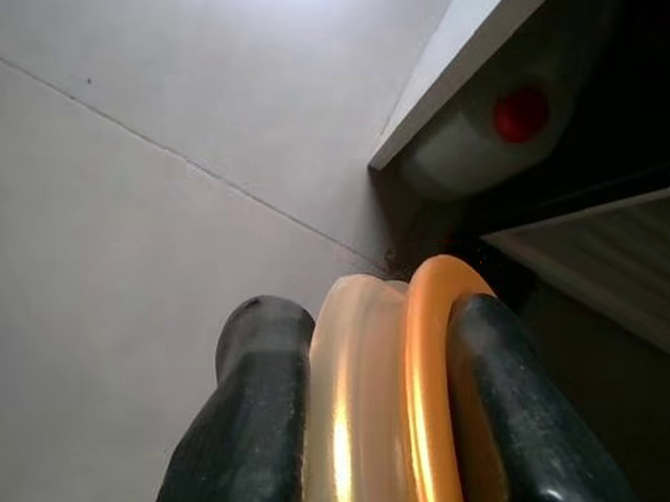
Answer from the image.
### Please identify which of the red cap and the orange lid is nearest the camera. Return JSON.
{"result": "orange lid"}

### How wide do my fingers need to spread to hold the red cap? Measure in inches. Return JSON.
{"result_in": 1.6}

